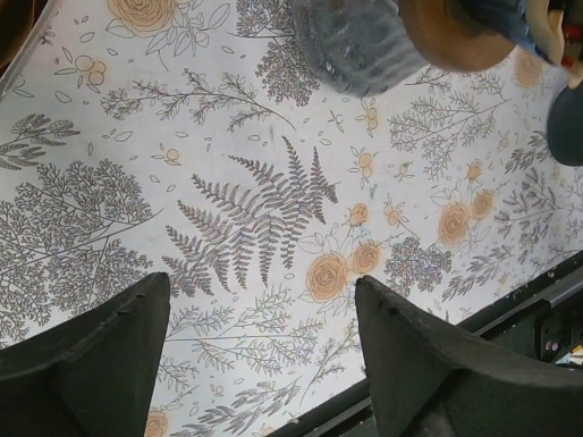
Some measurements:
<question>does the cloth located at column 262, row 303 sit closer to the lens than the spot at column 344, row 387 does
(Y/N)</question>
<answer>Y</answer>
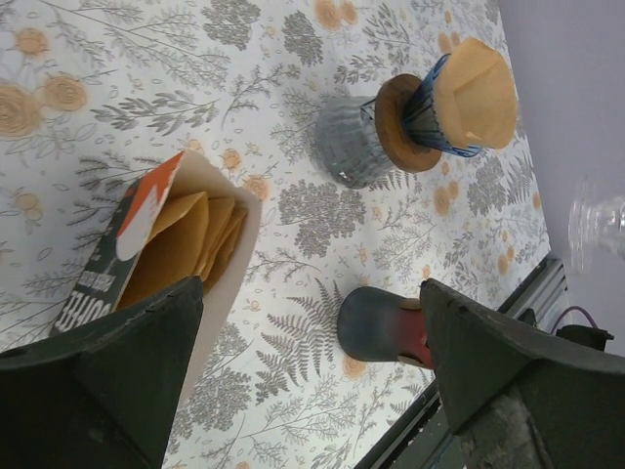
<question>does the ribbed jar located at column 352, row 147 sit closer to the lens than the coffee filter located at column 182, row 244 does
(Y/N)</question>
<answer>N</answer>
